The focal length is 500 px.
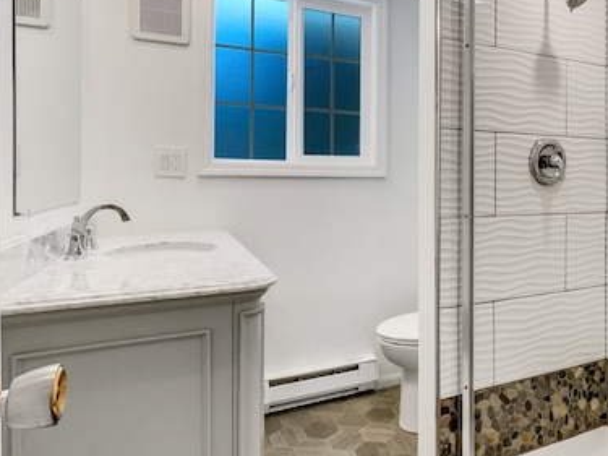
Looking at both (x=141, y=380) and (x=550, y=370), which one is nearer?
(x=141, y=380)

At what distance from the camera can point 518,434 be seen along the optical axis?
1.76 m

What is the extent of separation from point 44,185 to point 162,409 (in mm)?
866

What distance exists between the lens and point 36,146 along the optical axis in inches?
61.7

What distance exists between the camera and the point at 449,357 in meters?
1.66

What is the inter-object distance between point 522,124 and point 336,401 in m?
1.68

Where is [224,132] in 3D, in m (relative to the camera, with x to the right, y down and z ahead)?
(-0.37, -0.47, 2.56)

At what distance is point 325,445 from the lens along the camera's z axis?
2163 mm

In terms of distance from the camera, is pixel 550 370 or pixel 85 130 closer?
pixel 550 370

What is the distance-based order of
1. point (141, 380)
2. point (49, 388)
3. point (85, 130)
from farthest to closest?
point (85, 130) → point (141, 380) → point (49, 388)

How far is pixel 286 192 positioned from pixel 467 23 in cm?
124

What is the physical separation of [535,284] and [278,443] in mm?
1300

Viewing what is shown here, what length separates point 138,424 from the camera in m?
1.13

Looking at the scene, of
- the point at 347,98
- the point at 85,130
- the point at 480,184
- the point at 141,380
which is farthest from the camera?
the point at 347,98

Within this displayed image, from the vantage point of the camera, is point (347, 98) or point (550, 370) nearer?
point (550, 370)

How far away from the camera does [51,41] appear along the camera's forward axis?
168cm

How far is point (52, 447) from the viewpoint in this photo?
1.09 m

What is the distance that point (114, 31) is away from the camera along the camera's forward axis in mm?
2287

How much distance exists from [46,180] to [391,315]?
1789 millimetres

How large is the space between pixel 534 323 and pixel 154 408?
53.9 inches

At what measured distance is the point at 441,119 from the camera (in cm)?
163

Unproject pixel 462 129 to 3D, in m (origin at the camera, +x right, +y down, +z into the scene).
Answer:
(0.55, -0.34, 1.64)

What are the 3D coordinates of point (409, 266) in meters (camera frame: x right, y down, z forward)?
(0.61, 0.22, 2.78)
